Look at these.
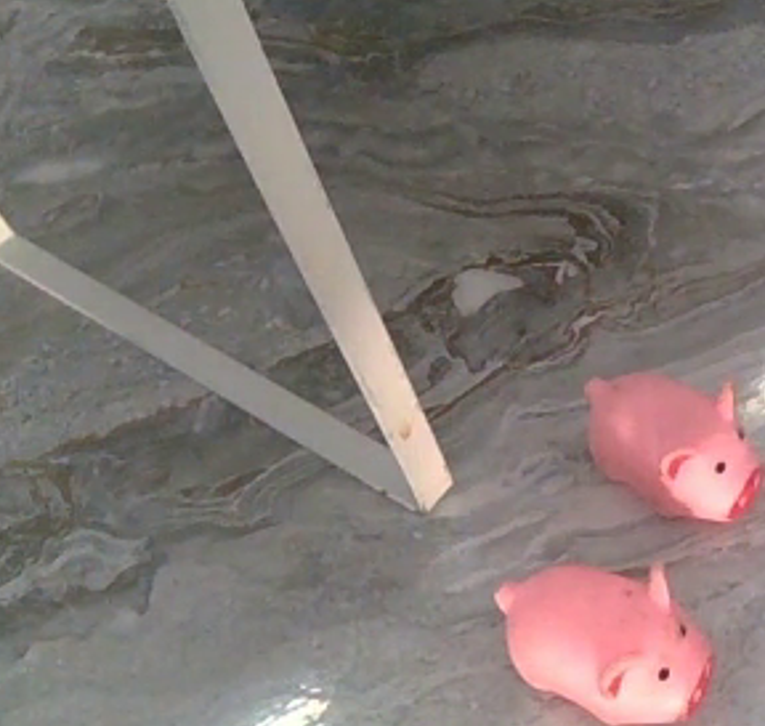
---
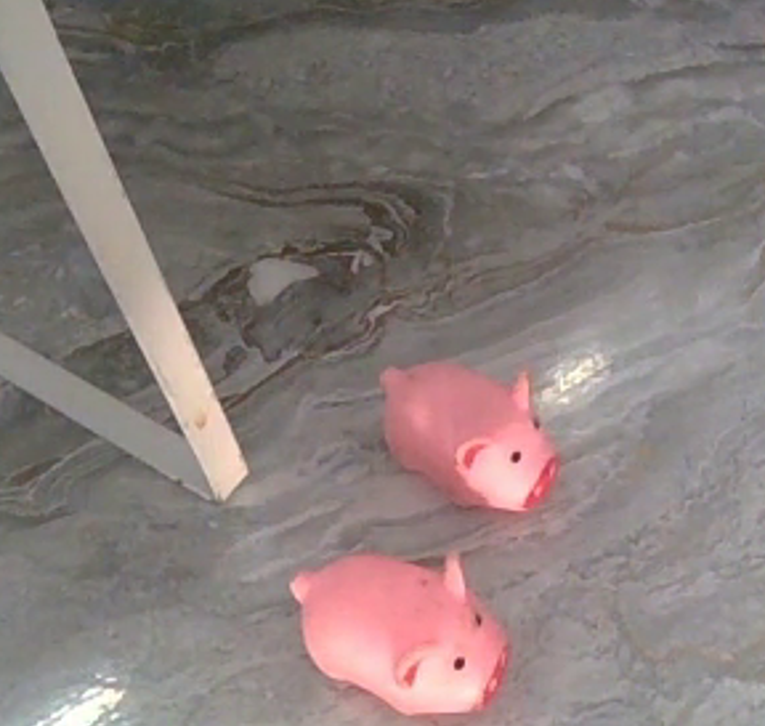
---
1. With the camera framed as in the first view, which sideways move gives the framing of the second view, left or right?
right
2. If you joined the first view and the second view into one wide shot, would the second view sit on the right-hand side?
yes
